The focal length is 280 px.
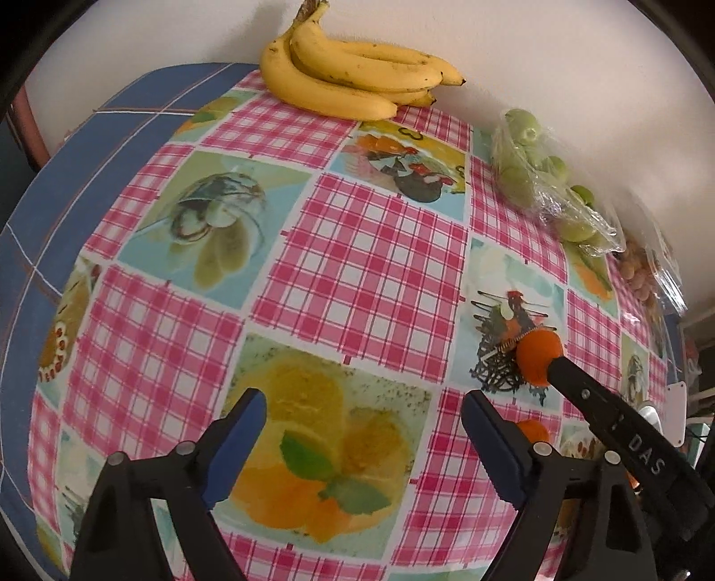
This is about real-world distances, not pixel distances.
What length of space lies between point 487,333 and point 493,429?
0.109 m

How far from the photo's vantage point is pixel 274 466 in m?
0.125

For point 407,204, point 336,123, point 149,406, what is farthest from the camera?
point 336,123

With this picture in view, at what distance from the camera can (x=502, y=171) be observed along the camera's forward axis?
210mm

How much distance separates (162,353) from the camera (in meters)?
0.128

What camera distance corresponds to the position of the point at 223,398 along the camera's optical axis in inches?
5.14

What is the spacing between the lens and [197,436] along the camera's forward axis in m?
0.120

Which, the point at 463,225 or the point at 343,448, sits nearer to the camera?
the point at 343,448

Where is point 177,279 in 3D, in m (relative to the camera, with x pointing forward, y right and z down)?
(0.143, -0.115, -0.022)

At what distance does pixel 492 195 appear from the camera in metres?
0.228

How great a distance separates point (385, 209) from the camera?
18.8cm

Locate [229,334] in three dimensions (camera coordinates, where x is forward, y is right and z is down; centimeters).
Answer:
(14.1, -7.4, 1.2)

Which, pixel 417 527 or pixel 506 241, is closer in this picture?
pixel 417 527

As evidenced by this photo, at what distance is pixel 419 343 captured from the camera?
6.46 inches

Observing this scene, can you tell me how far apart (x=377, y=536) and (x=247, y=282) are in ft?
0.559

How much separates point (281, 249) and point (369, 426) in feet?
0.387

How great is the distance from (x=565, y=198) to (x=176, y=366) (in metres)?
0.317

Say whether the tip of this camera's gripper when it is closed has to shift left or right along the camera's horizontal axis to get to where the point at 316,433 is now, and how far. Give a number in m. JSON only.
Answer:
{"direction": "left", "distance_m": 0.024}

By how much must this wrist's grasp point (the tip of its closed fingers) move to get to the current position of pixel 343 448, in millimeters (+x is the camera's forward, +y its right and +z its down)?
(6, -10, 38)

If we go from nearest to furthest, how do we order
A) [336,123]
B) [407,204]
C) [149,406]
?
[149,406], [407,204], [336,123]

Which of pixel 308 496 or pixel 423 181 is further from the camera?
pixel 423 181

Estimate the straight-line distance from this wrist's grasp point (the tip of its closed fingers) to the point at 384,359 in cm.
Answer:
3.1

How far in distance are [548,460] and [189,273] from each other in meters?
0.198

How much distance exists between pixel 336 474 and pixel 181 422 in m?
0.091

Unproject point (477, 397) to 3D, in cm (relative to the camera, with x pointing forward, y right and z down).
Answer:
(10.0, 4.6, 3.3)

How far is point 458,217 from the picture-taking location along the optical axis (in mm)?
202

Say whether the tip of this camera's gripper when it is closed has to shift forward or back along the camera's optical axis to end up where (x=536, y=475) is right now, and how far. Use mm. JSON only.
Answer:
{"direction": "back", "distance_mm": 73}
